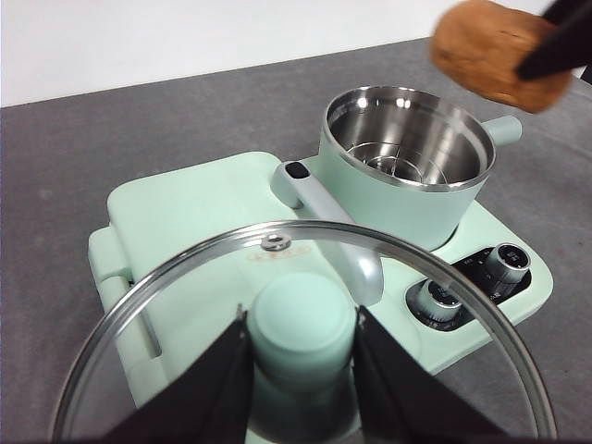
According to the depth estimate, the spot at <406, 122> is forty-four centimetres from the camera.
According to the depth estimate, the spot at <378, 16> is eighty centimetres from the camera.
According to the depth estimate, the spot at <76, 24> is fifty-five centimetres from the camera.
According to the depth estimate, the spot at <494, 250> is thirty-nine centimetres from the camera.
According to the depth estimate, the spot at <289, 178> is thirty-five centimetres from the camera.
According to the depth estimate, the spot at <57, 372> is thirty-four centimetres from the camera.
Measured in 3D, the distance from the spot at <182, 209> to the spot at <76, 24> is thirty-seven centimetres.
